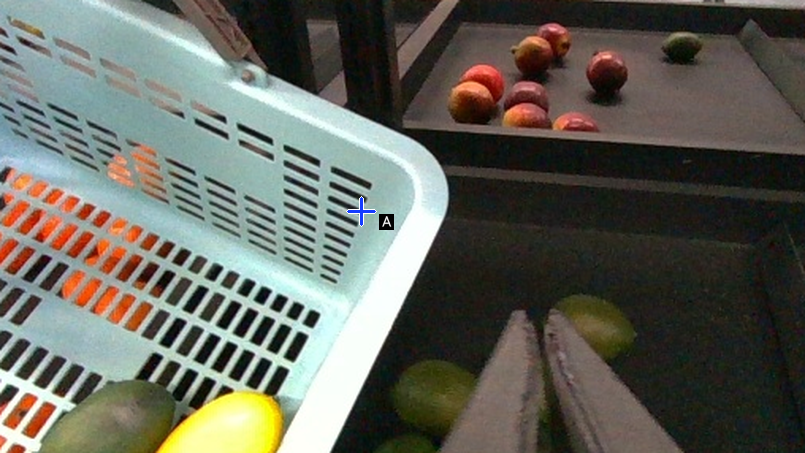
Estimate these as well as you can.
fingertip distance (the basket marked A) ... 29.2 centimetres
